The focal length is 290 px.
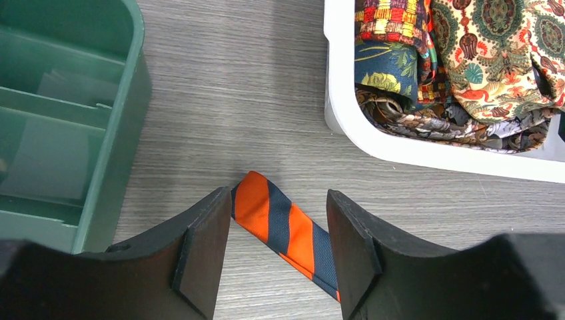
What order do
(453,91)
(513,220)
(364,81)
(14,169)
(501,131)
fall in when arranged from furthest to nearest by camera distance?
(513,220), (501,131), (453,91), (14,169), (364,81)

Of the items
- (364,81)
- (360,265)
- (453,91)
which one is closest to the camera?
(360,265)

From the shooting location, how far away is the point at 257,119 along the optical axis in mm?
243

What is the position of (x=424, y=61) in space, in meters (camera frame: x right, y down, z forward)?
(0.087, -0.061, 0.176)

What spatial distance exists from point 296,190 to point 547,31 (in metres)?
0.25

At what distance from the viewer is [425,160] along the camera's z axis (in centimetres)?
15.6

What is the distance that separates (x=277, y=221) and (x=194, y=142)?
3.58 inches

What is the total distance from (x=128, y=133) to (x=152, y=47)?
9.5 cm

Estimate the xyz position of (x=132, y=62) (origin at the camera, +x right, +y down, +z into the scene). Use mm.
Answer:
(-74, -49, 142)

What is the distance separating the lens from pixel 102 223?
156 millimetres

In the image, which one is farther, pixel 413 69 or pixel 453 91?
pixel 453 91

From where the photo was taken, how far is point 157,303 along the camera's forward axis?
0.213 feet

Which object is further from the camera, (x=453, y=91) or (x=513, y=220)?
(x=513, y=220)

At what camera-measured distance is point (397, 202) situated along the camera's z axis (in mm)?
268

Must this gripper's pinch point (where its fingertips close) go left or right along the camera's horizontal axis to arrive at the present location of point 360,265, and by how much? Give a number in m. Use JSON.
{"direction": "right", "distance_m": 0.027}

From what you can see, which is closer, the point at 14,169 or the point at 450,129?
the point at 14,169

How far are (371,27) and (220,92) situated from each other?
0.13 m

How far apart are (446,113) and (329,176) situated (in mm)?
132

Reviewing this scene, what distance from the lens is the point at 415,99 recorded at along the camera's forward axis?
0.19 metres

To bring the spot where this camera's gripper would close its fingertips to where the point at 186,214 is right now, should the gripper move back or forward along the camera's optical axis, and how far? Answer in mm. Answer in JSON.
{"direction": "back", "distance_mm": 41}

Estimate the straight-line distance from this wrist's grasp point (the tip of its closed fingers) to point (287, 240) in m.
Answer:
0.09

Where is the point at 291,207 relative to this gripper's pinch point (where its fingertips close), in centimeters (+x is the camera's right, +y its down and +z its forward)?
(1.1, 2.0, 8.6)

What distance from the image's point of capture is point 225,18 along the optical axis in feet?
0.81

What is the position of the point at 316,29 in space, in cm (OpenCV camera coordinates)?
(3.2, -12.2, 26.6)

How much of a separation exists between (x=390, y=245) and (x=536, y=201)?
1.128ft

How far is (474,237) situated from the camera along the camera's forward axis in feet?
0.94

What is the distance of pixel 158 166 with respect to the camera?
21.9 centimetres
